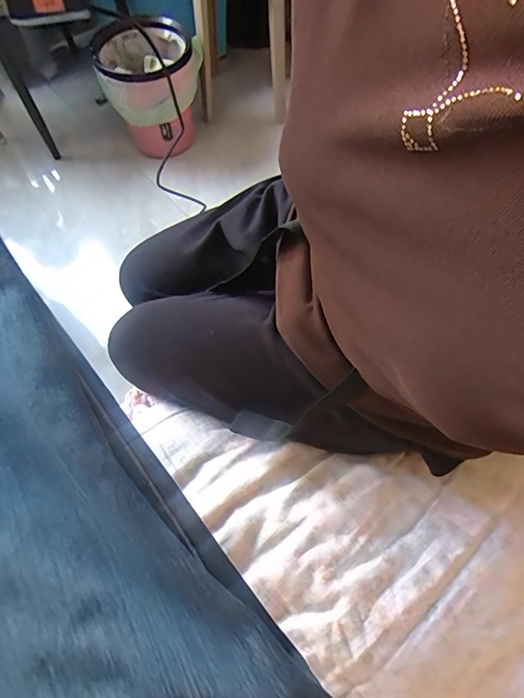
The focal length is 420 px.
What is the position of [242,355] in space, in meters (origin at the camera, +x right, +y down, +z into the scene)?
(-0.022, 0.007, 0.463)

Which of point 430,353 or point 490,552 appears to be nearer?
point 430,353

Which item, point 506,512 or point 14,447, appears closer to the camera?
point 14,447

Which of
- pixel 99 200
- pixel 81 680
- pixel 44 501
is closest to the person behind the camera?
pixel 81 680

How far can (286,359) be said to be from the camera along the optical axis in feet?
1.507

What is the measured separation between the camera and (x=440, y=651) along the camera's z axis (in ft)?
1.287

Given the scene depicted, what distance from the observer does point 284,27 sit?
1.152 m

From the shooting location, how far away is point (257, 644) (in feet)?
0.626

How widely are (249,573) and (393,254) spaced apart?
0.351 m

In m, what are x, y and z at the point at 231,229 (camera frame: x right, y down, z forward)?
(-0.038, -0.152, 0.533)

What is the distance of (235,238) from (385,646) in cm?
46.4

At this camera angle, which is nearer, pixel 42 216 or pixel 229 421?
pixel 229 421

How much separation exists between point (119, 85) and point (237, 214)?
0.809 metres

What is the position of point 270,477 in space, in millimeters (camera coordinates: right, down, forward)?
(9, 145, 468)

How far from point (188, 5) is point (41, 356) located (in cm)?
124.7

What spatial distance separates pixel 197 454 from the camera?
1.599ft

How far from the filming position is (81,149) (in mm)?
1322

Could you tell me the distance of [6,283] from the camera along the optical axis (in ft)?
0.832

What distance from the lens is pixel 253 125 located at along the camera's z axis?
4.369 feet

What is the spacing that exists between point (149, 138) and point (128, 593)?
1291 mm

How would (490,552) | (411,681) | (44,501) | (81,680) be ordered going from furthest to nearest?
(490,552) > (411,681) > (44,501) > (81,680)

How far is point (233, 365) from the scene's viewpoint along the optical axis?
46.2cm

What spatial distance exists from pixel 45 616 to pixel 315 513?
0.956ft
